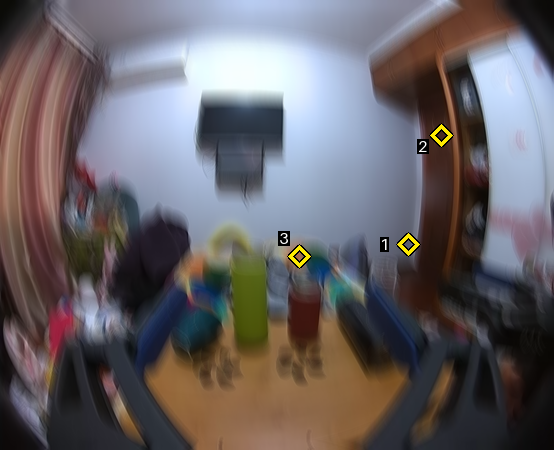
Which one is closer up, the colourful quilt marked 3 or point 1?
The colourful quilt marked 3.

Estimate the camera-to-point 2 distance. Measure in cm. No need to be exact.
170 cm.

